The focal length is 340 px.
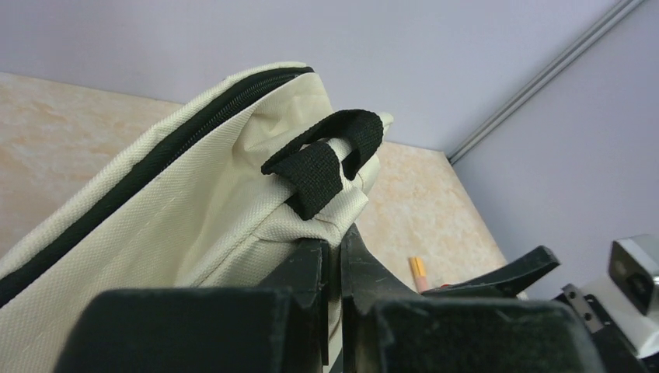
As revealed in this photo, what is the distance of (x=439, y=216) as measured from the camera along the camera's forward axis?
2.789 feet

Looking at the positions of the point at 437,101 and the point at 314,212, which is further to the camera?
the point at 437,101

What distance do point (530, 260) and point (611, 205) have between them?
66.3cm

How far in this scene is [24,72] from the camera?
1.653 ft

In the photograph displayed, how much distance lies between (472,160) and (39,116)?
1040 millimetres

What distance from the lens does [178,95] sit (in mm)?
617

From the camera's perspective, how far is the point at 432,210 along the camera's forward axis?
85.0 cm

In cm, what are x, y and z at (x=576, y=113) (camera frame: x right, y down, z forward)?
(60.2, -18.2, 82.9)

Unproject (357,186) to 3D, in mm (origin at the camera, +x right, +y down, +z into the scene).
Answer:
(10, 0, 142)

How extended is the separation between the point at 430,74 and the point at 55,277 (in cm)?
78.7

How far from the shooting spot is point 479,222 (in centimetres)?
93.2

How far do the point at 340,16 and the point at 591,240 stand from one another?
2.504ft

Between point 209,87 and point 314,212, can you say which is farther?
point 209,87

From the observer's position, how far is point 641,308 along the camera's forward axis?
227mm

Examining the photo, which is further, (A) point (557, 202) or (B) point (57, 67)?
(A) point (557, 202)

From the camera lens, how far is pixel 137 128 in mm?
552

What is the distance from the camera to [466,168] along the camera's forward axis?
107.4 cm

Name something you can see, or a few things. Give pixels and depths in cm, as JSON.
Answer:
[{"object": "bag", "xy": [179, 202], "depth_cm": 13.3}]
